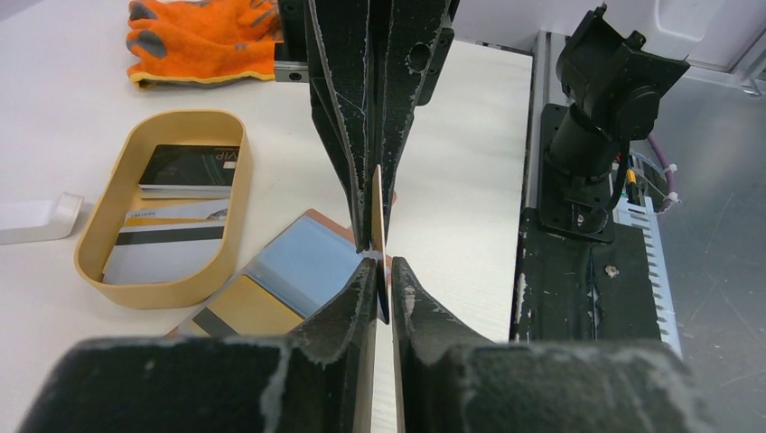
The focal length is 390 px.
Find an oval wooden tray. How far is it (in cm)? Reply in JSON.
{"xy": [209, 126], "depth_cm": 37.9}
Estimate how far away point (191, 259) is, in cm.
30.1
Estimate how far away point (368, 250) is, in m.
0.17
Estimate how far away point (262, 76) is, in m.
0.47
